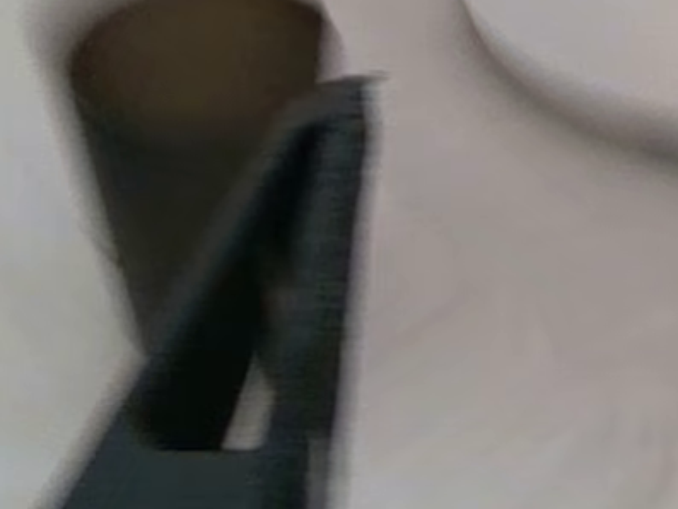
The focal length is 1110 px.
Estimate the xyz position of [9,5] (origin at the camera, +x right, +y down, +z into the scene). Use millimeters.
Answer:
(-143, -110, 503)

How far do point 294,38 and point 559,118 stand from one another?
168 millimetres

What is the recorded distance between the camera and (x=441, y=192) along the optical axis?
0.42 metres

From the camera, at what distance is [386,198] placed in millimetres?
420

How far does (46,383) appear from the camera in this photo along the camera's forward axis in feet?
1.18

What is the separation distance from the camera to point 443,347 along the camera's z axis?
1.217 ft

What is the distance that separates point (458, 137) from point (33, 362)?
18.3 cm

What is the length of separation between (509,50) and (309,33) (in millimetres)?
163

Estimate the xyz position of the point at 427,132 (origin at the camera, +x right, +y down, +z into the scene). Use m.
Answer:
(0.037, -0.050, 0.448)

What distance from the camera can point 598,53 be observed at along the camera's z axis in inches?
16.60

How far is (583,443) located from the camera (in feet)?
1.13

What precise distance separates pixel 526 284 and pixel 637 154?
0.294ft

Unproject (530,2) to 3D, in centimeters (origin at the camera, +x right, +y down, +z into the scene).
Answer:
(7.7, -10.1, 43.5)

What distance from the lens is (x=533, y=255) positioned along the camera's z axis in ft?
1.31

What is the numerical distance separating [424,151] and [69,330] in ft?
0.49

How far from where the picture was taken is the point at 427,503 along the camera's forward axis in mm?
329

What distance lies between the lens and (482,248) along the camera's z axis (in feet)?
1.32
